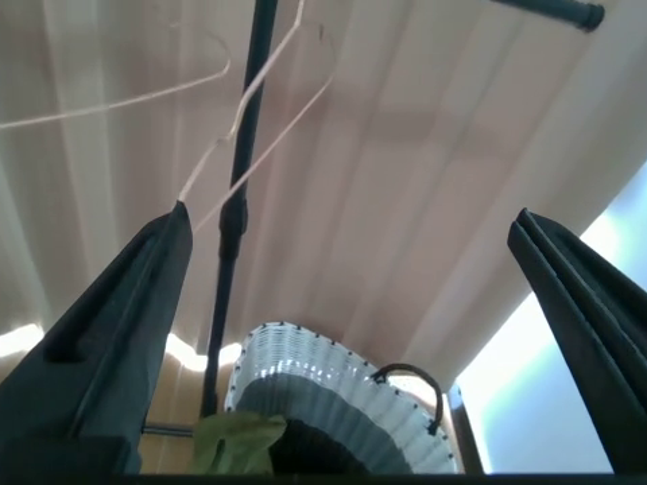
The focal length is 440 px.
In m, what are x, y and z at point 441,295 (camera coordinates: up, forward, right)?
(-0.137, 1.129, 0.302)

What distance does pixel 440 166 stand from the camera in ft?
3.039

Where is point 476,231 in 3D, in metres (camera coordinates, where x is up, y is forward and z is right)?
(0.026, 1.001, 0.348)

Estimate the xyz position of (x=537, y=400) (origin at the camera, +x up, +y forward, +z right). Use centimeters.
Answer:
(-36.8, 101.3, 49.6)

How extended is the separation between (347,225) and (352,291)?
0.214 meters

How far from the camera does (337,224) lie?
1048 mm

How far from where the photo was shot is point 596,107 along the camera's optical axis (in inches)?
32.07

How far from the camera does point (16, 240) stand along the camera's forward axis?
92.2cm

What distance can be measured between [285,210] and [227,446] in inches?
20.95

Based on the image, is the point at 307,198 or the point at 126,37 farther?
the point at 307,198

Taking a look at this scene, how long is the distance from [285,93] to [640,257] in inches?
29.32

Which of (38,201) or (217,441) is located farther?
(38,201)

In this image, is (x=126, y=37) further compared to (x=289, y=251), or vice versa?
(x=289, y=251)

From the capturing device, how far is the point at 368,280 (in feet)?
3.730

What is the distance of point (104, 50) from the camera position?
2.263 ft

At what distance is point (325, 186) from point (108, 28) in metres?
0.497

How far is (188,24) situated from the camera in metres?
0.684

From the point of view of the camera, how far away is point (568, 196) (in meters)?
0.909

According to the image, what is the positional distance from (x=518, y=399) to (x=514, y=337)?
14.8 cm

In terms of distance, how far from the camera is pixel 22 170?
2.622ft

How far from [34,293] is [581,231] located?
4.152ft
